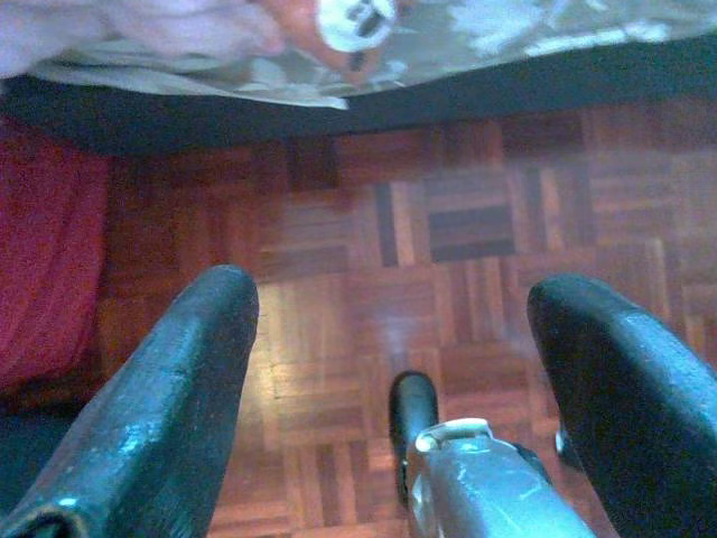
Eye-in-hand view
**Question:** Who's closer to the camera, the parquet floor seen at (447, 280) or pixel (122, 444)?
**Answer:** pixel (122, 444)

**Question:** Between pixel (180, 52) and the parquet floor seen at (447, 280), how far is it (inches)?
**Answer:** 19.3

**Question:** Which is closer to where the photo was taken from, pixel (180, 52) or pixel (584, 446)?
**Answer:** pixel (584, 446)

**Question:** How far away from the viewer does pixel (364, 484) sit (inches)?
**Answer:** 26.4

